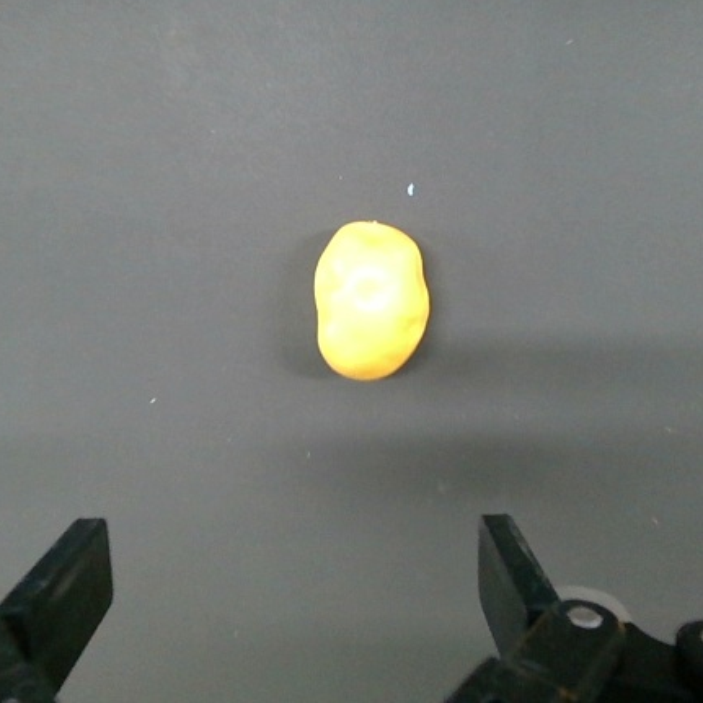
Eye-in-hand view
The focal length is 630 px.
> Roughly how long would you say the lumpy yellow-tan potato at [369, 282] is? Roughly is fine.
about 0.09 m
